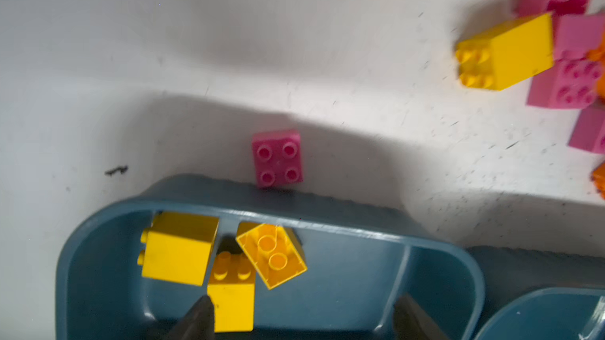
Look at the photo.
If the items were listed from top to bottom as they appear in the image, would the square yellow plastic brick @ (271, 246) come before the pink brick @ (277, 153)?
No
Scanning this photo from bottom to top, which do you reach first, the square yellow plastic brick @ (271, 246) or the pink brick @ (277, 153)?
The square yellow plastic brick
